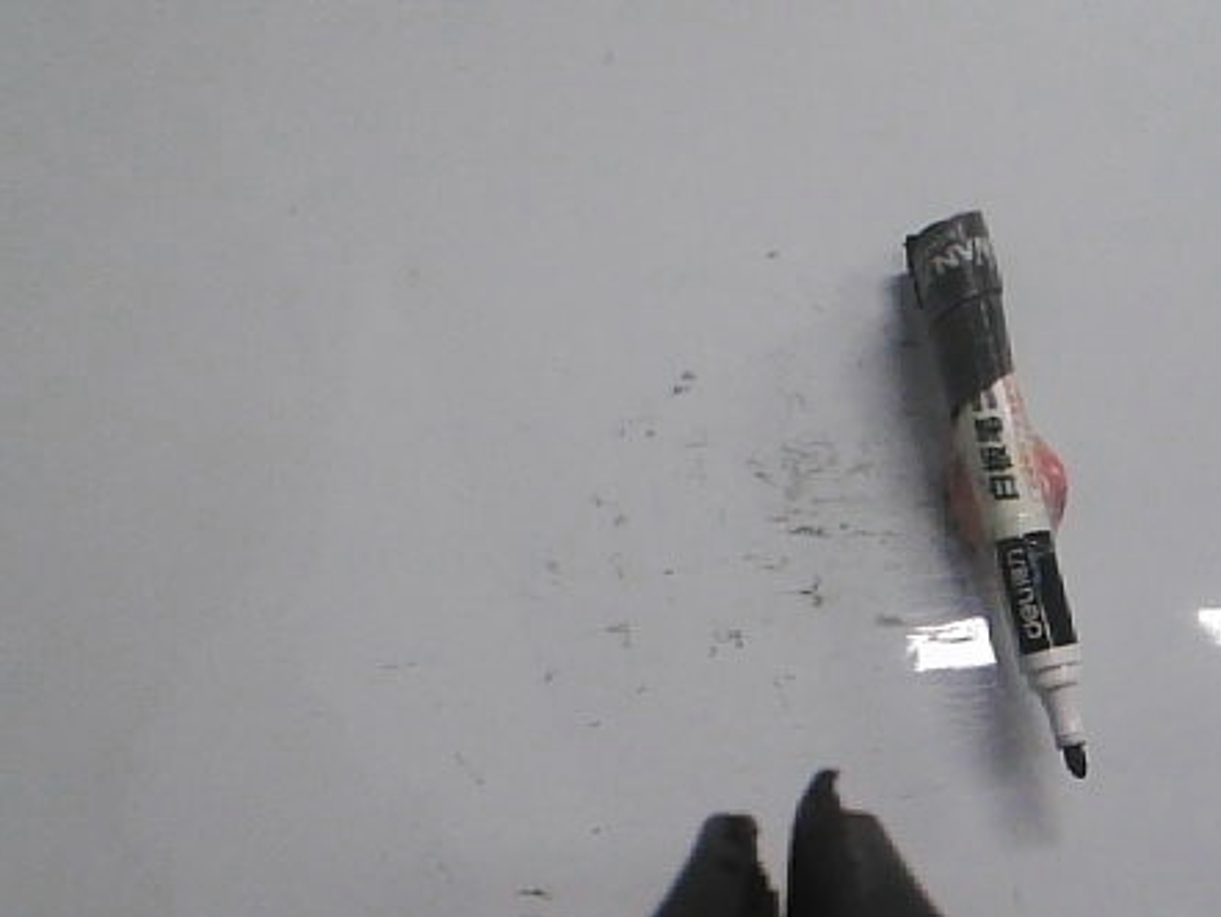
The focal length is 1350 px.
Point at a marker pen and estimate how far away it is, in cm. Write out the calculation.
Location: (951, 263)
Edges: (941, 221), (1080, 778)
Size in pixels = sqrt((1080 - 941)^2 + (778 - 221)^2) = 574 px
True size: about 14.0 cm
Distance from the camera = focal length * true size / size in pixels = 1350 * 14.0 / 574 = 32.9 cm
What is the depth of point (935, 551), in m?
0.349
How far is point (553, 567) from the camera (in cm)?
35.4
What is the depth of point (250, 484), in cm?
36.0
